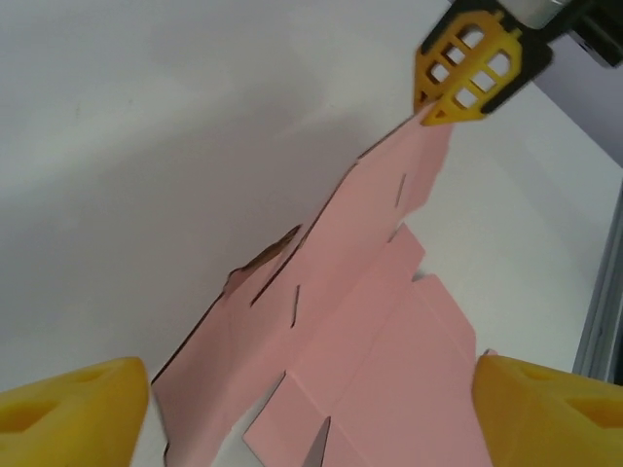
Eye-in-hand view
How far away does the sheet @ (380,332) sit from the point where this was shot (centimeters)? A rough figure will do.
It's about 31 centimetres away.
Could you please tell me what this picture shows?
A yellow and black gripper holds the raised edge of a pink, cardboard-like piece on a white surface, with two blurry yellow fingers in the foreground.
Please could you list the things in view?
Pink cardboard-like material, a yellow and black gripper, two blurry yellow fingers and a white surface.
Determine whether the point at (563,341) or the point at (122,170) is closer to the camera.
Looks like the point at (122,170).
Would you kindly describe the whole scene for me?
A pink, cardboard-like piece with slits and cut edges lies on a pale surface, with a long section of it standing up. A yellow and black gripper at the top right holds one end of that section. Two out-of-focus yellow fingers appear at the lower left and lower right.
I'm trying to tell which is farther from the camera, the point at (59,344) or the point at (152,92).
The point at (152,92) is more distant.
